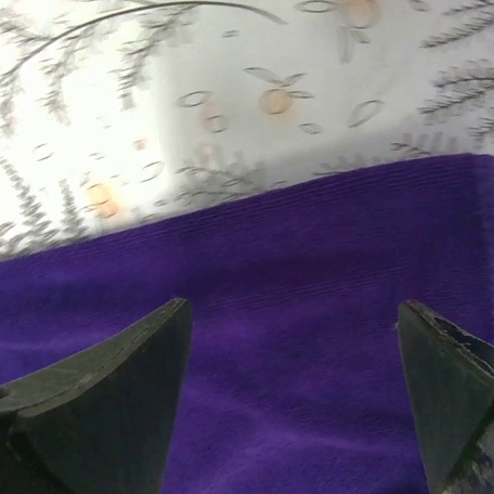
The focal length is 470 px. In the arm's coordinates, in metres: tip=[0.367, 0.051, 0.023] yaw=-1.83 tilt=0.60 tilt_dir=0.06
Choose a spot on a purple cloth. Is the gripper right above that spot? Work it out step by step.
Purple cloth: pixel (296, 263)
Going straight down, the gripper lands at: (306, 282)
Offset right in the picture ≈ -0.004 m
Offset up in the picture ≈ 0.007 m
Picture right, in the arm's axes = (cos(yaw), sin(yaw)) = (cos(-1.83), sin(-1.83)) = (-0.256, -0.967)
Picture up, in the arm's axes = (-sin(yaw), cos(yaw)) = (0.967, -0.256)
Move = offset right * picture right + offset up * picture up = -0.004 * (-0.256, -0.967) + 0.007 * (0.967, -0.256) = (0.008, 0.002) m
Goal = tip + move = (0.367, 0.051) + (0.008, 0.002) = (0.375, 0.053) m
Distance to move = sqrt(0.008^2 + 0.002^2) = 0.008 m
Lined up (within 0.02 m)? 0.008 < 0.02, so yes
